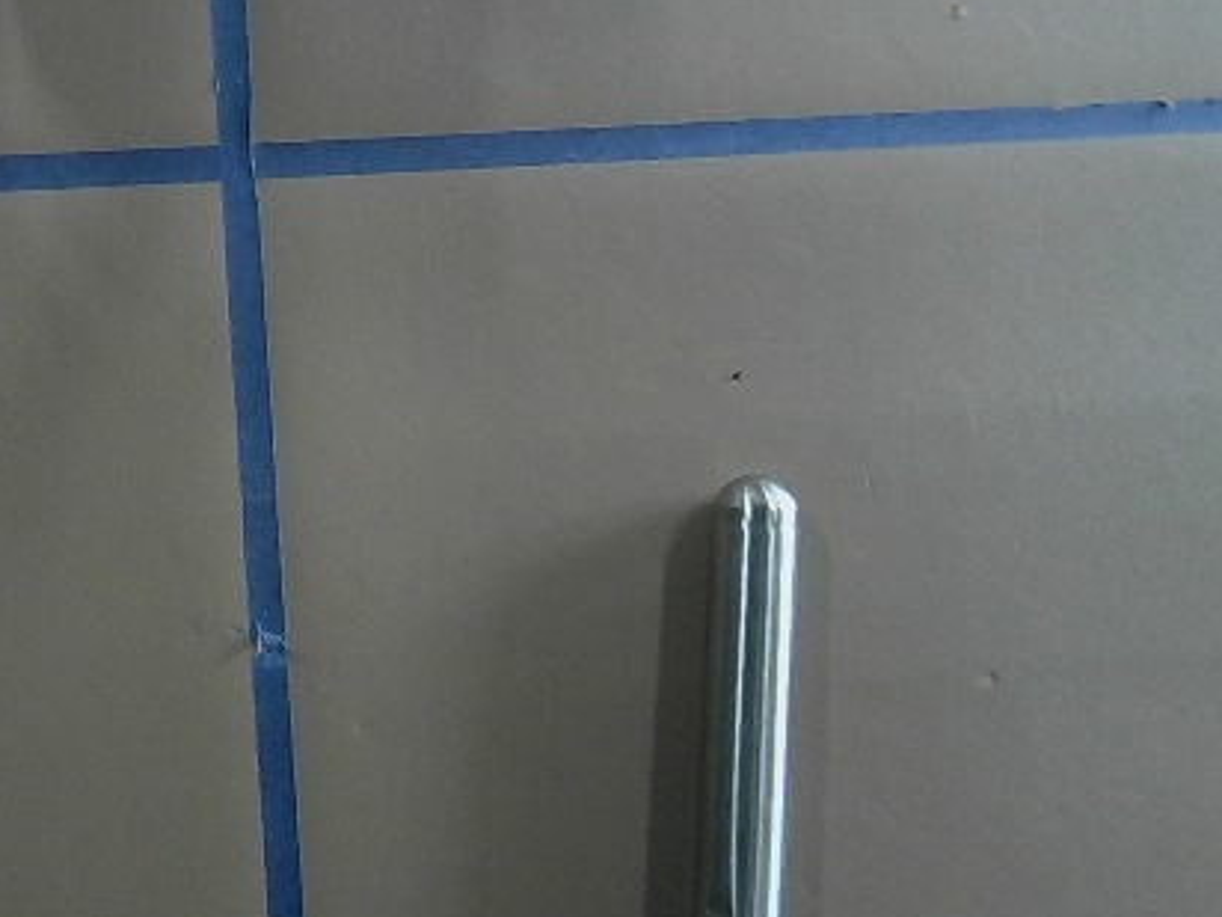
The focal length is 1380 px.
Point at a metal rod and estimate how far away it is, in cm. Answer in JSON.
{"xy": [754, 511], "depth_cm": 38.8}
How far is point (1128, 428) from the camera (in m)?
0.397
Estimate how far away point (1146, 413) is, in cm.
39.8
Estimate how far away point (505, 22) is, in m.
0.382
